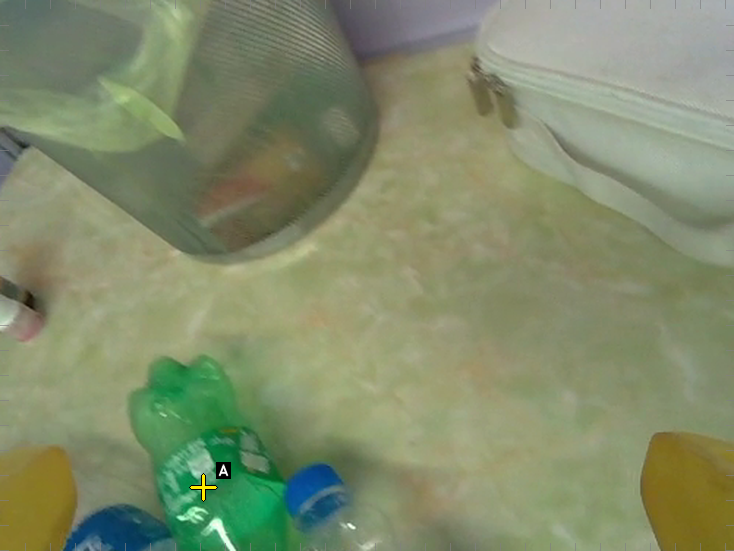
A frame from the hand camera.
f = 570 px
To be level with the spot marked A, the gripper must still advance thirteen centimetres.
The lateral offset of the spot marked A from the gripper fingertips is seven centimetres left.
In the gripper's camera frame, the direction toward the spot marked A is down.
